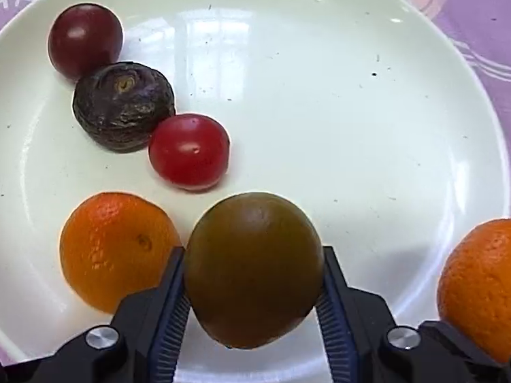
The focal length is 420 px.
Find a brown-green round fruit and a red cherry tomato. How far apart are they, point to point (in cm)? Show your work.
Brown-green round fruit: at (253, 269), depth ≈ 9.4 cm
Red cherry tomato: at (188, 152), depth ≈ 15.9 cm
Gap across the image ≈ 3.7 cm
Depth gap = 15.9 − 9.4 = 6.5 cm
Total distance = √(gap across the image² + depth gap²) = √(3.7² + 6.5²) = 7.5 cm
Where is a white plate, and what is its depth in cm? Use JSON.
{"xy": [393, 144], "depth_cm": 20.0}
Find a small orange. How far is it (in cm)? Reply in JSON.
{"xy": [115, 249], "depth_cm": 12.9}
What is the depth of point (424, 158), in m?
0.195
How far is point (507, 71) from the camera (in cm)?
23.7
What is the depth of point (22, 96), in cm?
18.6
